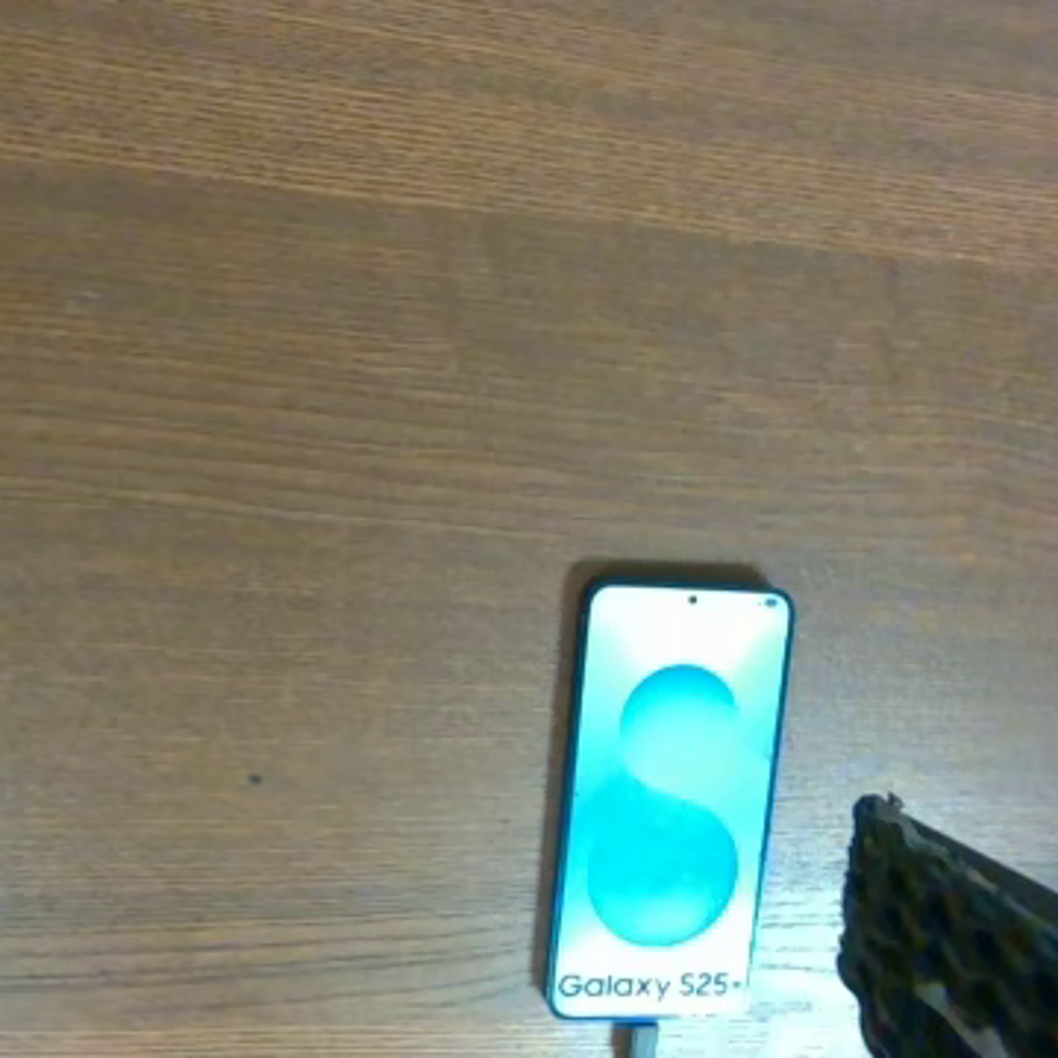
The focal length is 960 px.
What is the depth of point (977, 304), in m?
0.339
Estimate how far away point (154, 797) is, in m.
0.313
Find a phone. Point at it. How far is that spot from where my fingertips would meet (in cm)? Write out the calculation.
Where the fingertips would meet: pixel (392, 869), depth ≈ 9.5 cm
Phone: pixel (683, 645), depth ≈ 32.5 cm
Forward = object depth - fingertip depth = 32.5 - 9.5 = 23.0 cm
Right of the fingertips ≈ 9.7 cm
Down from the fingertips ≈ 0.5 cm
Straight-line distance = √(forward² + right² + down²) = √(23.0² + 9.7² + 0.5²) = 25.0 cm
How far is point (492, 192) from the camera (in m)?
0.309
